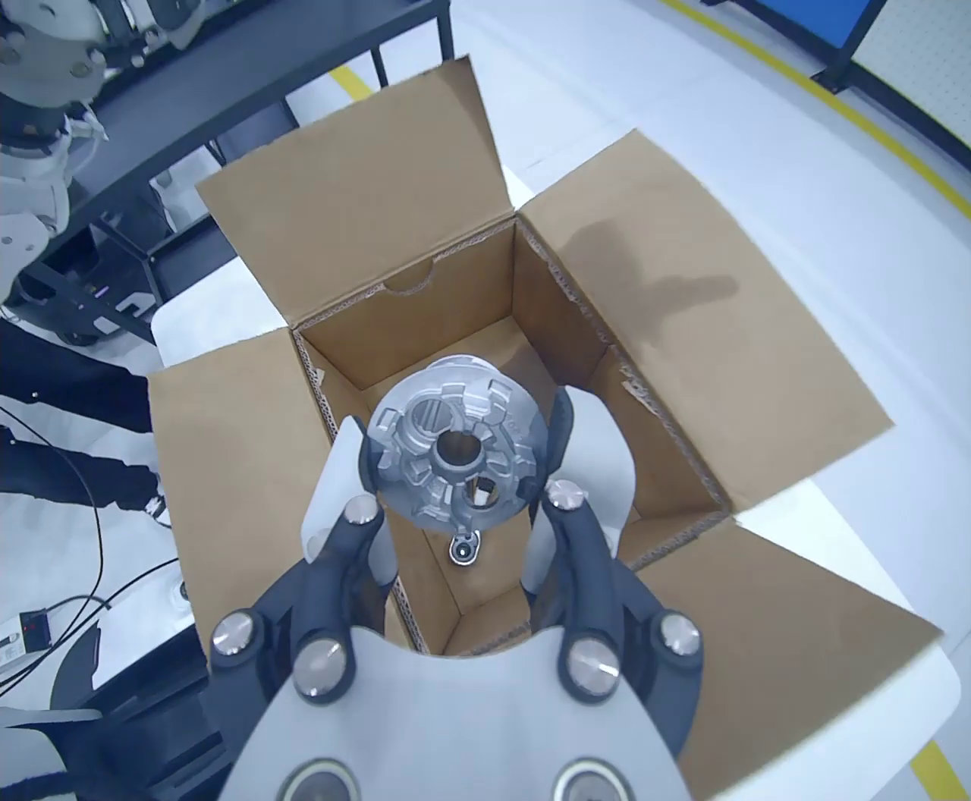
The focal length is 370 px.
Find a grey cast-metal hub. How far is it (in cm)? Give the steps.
Position in the image: (455, 455)
Edge pixels: (416, 372), (500, 524)
Size in pixels = √((500 − 416)² + (524 − 372)²) = 174 px
True size ≈ 5.4 cm
Depth = focal length × true size / size in pixels = 370 × 5.4 / 174 = 11.5 cm
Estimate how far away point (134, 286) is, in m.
1.019
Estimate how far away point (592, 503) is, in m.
0.091
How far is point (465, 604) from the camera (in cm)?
37.3
